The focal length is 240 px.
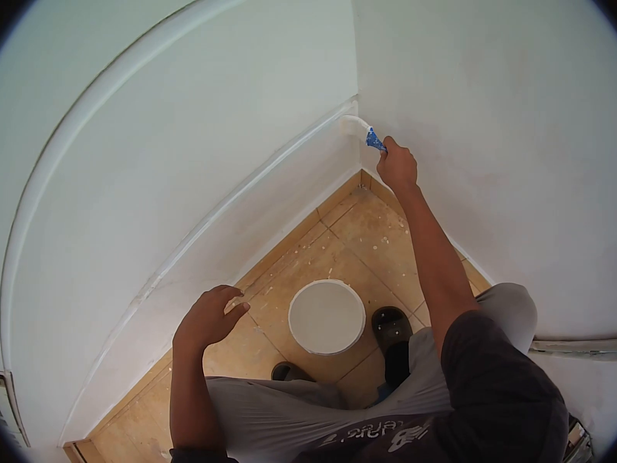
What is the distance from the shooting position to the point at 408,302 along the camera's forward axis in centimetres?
68.3

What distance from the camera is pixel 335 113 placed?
50.3 cm

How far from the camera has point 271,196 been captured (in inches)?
22.29

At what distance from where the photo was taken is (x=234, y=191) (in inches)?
18.62

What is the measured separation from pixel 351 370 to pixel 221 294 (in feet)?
1.724

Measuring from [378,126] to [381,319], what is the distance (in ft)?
1.749

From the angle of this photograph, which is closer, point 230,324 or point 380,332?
point 230,324

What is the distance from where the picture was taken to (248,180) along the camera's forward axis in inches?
18.79

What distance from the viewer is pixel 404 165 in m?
0.431

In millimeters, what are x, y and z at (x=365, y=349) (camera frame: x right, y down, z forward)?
(174, 359, 650)

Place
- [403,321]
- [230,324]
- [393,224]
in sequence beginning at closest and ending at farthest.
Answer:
[230,324], [403,321], [393,224]

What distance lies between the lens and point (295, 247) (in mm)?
810

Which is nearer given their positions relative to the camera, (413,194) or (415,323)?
(413,194)

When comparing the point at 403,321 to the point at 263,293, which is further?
the point at 263,293

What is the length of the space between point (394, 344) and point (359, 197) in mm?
503

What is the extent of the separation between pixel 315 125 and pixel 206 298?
0.414 metres

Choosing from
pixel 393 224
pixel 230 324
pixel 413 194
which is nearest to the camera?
pixel 230 324

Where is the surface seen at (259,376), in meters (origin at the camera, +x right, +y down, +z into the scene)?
(-0.165, 0.480, 0.674)

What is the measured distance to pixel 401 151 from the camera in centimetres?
42.9

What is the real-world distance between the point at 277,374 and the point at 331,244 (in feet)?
1.521

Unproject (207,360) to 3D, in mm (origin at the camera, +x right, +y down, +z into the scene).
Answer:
(-375, 471, 727)

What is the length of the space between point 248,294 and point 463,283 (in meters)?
0.670

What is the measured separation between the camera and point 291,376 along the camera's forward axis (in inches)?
25.21
